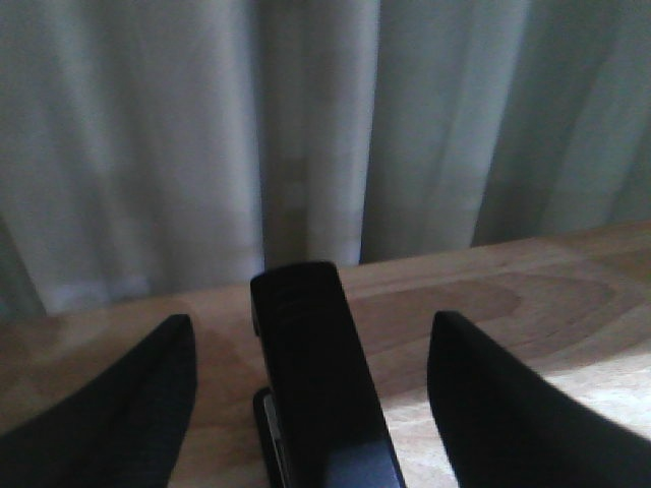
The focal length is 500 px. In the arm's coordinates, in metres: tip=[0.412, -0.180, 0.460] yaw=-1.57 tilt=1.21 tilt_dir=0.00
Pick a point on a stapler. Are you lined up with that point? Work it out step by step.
Stapler: pixel (317, 386)
Where the gripper would land if it went straight down: (309, 461)
Gap right in the picture ~ 0.003 m
Gap up in the picture ~ 0.023 m
Picture right, in the arm's axes = (cos(yaw), sin(yaw)) = (cos(-1.57), sin(-1.57)) = (0.001, -1.000)
Picture up, in the arm's axes = (-sin(yaw), cos(yaw)) = (1.000, 0.001)
Move = gap right * picture right + gap up * picture up = 0.003 * (0.001, -1.000) + 0.023 * (1.000, 0.001) = (0.023, -0.003) m
Target = tip + move = (0.412, -0.180) + (0.023, -0.003) = (0.435, -0.183) m
Length of the move = sqrt(0.023**2 + (-0.003)**2) = 0.023 m
Lined up (within 0.02 m)? 0.023 >= 0.02, so no
